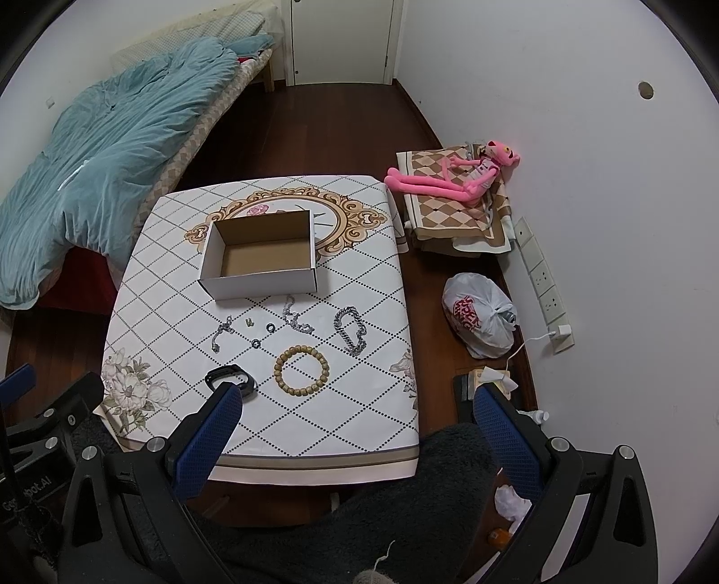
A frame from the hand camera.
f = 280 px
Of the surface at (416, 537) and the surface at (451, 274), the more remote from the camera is the surface at (451, 274).
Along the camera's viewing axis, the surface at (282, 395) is 37cm out.
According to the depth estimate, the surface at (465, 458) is 34cm from the camera.
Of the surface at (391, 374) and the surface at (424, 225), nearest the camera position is the surface at (391, 374).
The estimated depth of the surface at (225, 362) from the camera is 39cm.
